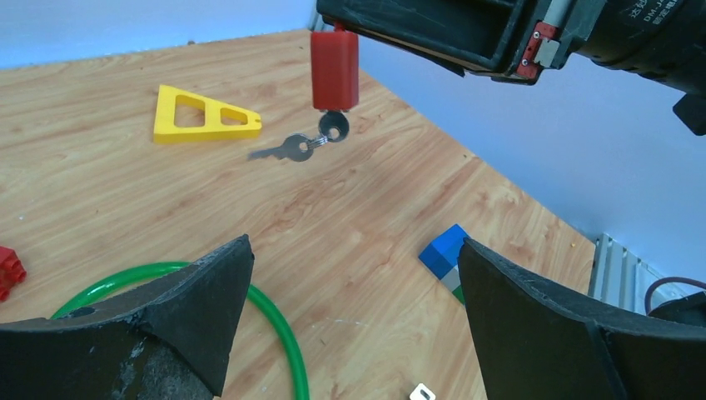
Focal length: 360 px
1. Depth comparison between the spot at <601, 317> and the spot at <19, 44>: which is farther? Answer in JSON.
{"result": "spot at <19, 44>"}
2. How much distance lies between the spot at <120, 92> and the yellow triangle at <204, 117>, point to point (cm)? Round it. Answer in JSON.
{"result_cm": 10}
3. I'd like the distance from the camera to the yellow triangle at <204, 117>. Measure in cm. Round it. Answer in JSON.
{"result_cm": 46}
